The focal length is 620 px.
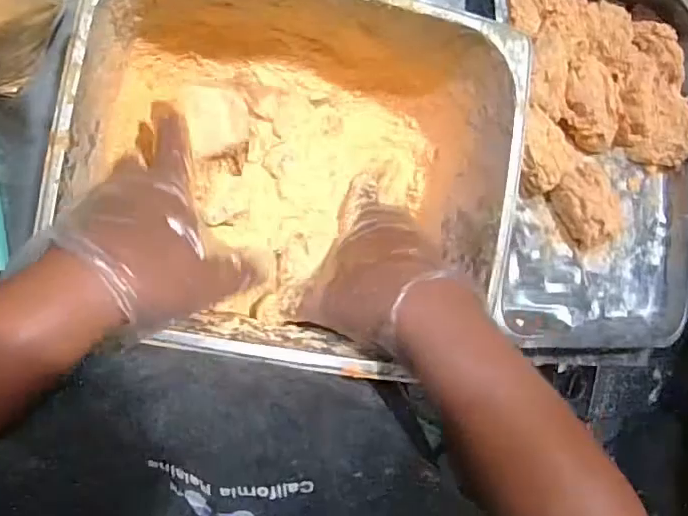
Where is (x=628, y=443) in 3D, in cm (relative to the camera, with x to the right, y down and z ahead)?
(45.9, 28.6, 85.9)

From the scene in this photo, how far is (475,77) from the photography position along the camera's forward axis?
0.46 meters

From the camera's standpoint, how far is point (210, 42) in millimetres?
496

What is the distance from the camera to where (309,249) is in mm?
457

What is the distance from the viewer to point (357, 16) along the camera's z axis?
1.378 ft

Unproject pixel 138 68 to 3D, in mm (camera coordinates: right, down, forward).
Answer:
(-168, -160, 476)

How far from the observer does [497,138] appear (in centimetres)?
45.2

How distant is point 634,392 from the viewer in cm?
83.5

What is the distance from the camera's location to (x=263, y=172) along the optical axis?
472 millimetres

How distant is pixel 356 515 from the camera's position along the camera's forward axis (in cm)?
25.5

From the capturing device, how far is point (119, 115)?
1.513 ft

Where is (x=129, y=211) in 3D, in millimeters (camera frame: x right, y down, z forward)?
(-127, -28, 349)
